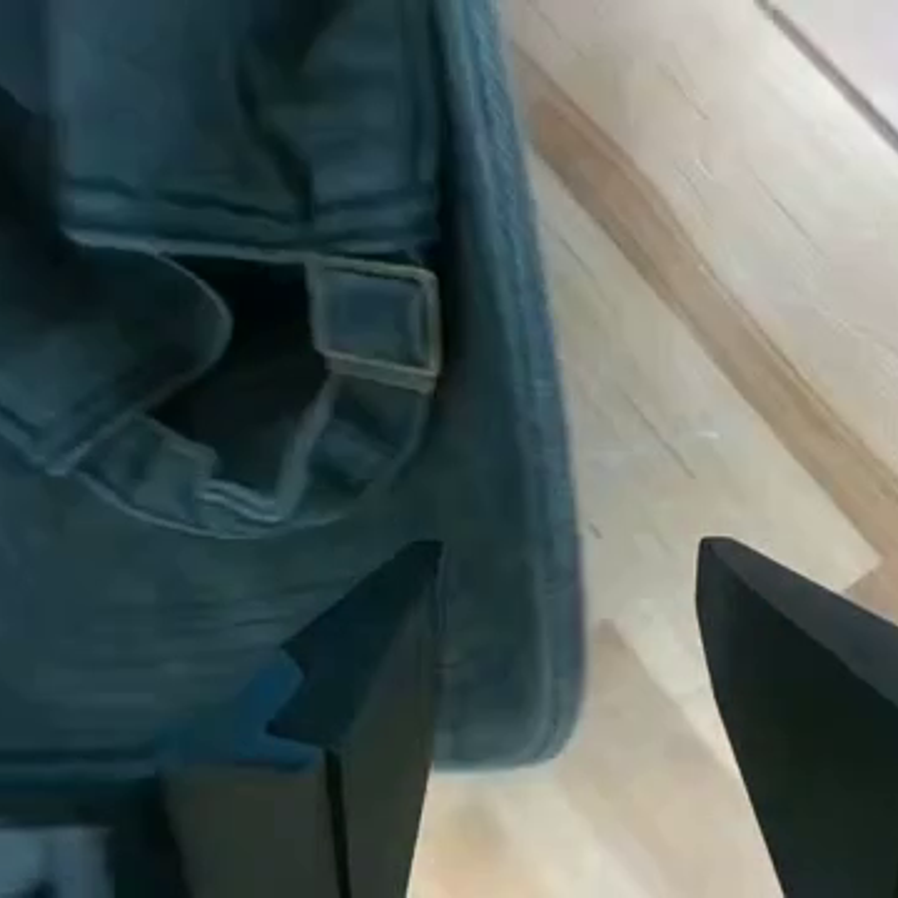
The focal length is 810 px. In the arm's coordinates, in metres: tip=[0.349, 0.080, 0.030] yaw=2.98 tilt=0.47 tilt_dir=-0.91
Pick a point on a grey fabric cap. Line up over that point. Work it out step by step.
Grey fabric cap: pixel (91, 445)
Where the gripper would land: (652, 541)
Offset right in the picture ~ -0.096 m
Offset up in the picture ~ 0.018 m
Picture right, in the arm's axes = (cos(yaw), sin(yaw)) = (cos(2.98), sin(2.98)) = (-0.987, 0.161)
Picture up, in the arm's axes = (-sin(yaw), cos(yaw)) = (-0.161, -0.987)
Move = offset right * picture right + offset up * picture up = -0.096 * (-0.987, 0.161) + 0.018 * (-0.161, -0.987) = (0.092, -0.033) m
Goal = tip + move = (0.349, 0.080) + (0.092, -0.033) = (0.441, 0.047) m
Length of the move = sqrt(0.092**2 + (-0.033)**2) = 0.098 m
Lined up before moving (within 0.02 m)? 0.098 >= 0.02, so no
